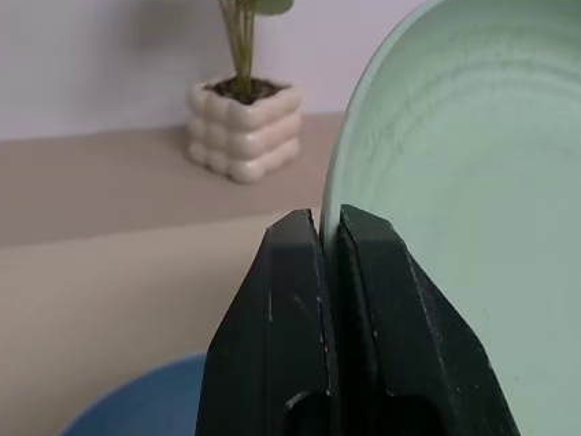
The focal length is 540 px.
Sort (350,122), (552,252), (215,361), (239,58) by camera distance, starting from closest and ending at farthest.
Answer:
(215,361), (350,122), (552,252), (239,58)

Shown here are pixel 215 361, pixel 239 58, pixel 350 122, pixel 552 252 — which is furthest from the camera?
pixel 239 58

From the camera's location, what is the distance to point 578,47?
16.9cm

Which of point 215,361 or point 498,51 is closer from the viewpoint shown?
point 215,361

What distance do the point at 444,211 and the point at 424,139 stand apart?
0.02 metres

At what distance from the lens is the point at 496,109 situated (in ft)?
0.51

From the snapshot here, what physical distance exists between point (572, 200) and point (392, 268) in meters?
0.11

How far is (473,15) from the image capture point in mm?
148

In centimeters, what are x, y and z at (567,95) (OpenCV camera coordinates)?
(8.7, -3.9, 17.0)

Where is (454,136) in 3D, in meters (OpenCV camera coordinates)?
(0.044, -0.022, 0.146)

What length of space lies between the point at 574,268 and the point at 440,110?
5.5 cm

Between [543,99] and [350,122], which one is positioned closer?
[350,122]

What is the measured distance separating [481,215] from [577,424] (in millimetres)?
52

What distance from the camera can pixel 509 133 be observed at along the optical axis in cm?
15.6

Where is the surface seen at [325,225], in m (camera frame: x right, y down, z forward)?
(0.006, 0.001, 0.092)

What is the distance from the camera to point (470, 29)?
150 mm

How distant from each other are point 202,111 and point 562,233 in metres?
0.42

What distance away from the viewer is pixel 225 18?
50.5 centimetres

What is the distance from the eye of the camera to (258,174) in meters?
0.53

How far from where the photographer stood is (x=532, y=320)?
0.13m

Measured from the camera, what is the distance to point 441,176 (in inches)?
5.51

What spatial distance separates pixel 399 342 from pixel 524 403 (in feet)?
0.24

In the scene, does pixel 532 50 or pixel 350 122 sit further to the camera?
pixel 532 50
